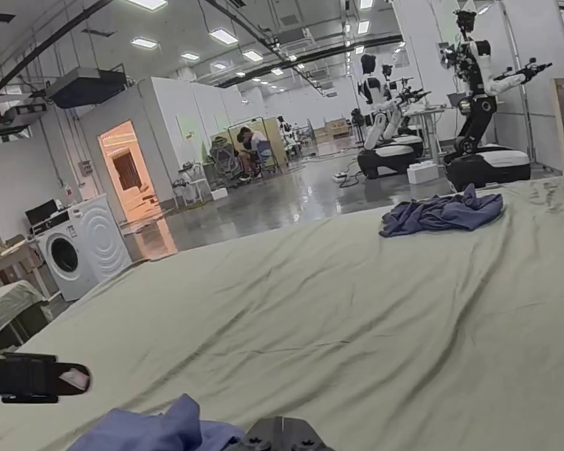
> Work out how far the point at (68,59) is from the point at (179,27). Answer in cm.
263.9 centimetres or so.
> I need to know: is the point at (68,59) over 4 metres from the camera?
yes
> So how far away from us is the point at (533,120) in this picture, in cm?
Estimated at 271.9 centimetres.
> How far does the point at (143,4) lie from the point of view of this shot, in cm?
About 409.3 centimetres.
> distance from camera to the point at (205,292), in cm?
Roughly 84.7 centimetres from the viewpoint.
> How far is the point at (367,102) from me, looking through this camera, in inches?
Depth: 156.0 inches.
